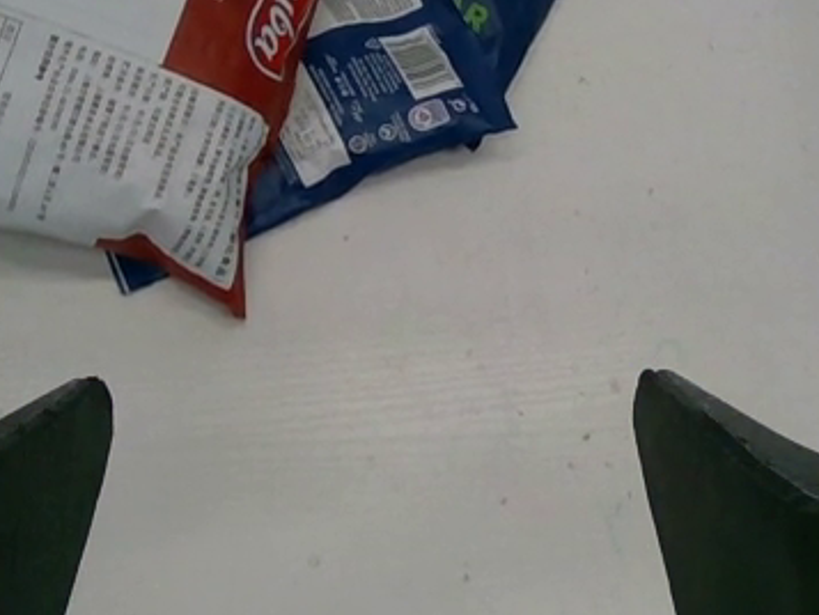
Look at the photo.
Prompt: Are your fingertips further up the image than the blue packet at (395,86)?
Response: no

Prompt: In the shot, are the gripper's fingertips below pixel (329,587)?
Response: no

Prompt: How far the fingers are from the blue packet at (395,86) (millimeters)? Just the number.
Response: 290

